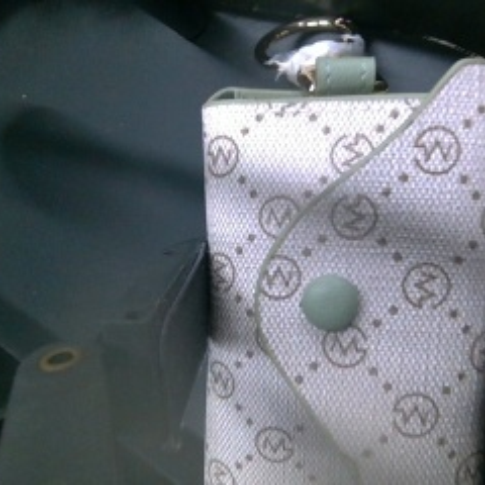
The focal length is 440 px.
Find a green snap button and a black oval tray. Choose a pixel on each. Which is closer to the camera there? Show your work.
Green snap button: pixel (330, 304), depth ≈ 8.0 cm
Black oval tray: pixel (25, 190), depth ≈ 17.8 cm
Depths: 8.0 < 17.8
Answer: green snap button
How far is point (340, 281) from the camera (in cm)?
8.1
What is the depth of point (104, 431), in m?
0.052
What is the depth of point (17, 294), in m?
0.177
